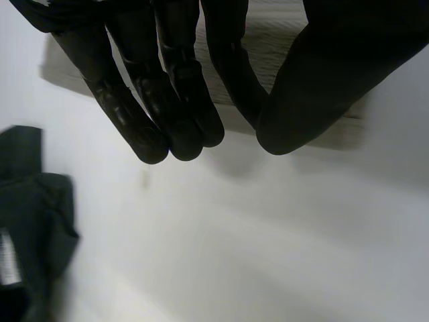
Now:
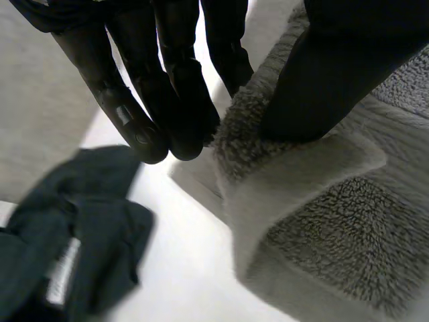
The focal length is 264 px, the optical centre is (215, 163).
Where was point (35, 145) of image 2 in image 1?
out of view
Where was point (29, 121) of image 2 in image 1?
out of view
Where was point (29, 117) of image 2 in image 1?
out of view
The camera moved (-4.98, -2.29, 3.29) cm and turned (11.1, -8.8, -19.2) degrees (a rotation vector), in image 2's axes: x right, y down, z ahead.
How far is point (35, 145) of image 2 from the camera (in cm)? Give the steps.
Match in image 1: out of view, so can't triangulate
Estimated depth ≈ 60.7 cm
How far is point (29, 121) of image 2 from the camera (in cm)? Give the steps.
Match in image 1: out of view, so can't triangulate
Estimated depth ≈ 56.7 cm
